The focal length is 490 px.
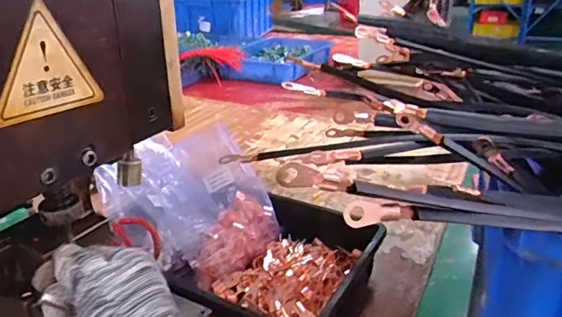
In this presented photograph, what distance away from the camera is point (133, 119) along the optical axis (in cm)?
37.6

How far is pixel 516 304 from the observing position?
48.3cm

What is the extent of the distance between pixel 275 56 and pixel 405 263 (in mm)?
1239

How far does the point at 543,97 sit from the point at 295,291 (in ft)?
1.470

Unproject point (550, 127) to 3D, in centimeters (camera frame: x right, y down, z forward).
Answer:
(26.6, -3.1, 48.5)

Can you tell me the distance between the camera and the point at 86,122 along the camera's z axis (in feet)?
1.097

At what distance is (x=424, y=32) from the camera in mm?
707

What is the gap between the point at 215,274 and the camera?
0.649 meters

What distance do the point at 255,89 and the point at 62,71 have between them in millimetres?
1147

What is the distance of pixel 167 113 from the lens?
0.401 m

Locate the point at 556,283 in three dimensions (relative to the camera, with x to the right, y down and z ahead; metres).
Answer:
(0.251, 0.114, 0.448)

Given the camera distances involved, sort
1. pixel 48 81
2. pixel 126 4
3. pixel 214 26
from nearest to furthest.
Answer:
1. pixel 48 81
2. pixel 126 4
3. pixel 214 26

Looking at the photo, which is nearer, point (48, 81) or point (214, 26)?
point (48, 81)

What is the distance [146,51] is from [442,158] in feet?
1.010

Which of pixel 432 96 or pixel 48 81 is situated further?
pixel 432 96

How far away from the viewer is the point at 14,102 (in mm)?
283

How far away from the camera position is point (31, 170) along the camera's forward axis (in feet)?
0.992

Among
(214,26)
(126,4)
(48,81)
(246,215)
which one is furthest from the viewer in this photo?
(214,26)

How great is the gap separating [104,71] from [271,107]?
3.295ft

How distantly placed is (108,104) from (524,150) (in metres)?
0.409

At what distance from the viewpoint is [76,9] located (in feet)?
1.008

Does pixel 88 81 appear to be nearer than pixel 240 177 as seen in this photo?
Yes

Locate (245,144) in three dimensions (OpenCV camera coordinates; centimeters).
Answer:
(-8.1, -3.3, 110.7)
